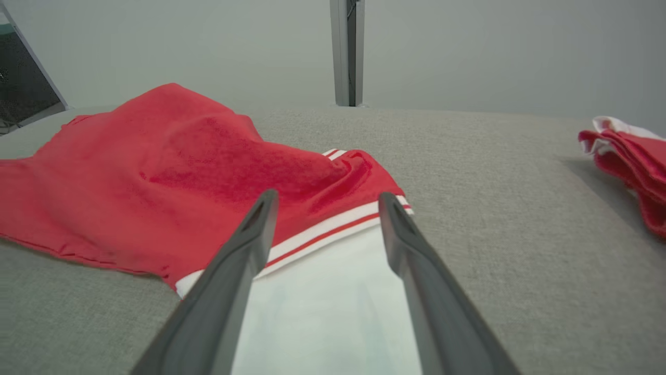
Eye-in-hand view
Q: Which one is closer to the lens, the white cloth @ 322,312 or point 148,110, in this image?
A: the white cloth @ 322,312
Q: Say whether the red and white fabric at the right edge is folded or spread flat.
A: folded
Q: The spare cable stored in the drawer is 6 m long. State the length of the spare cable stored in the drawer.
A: 6 m
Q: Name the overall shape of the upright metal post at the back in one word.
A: rectangular
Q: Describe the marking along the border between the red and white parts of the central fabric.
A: White bands with a thin red stripe between them run along the border.
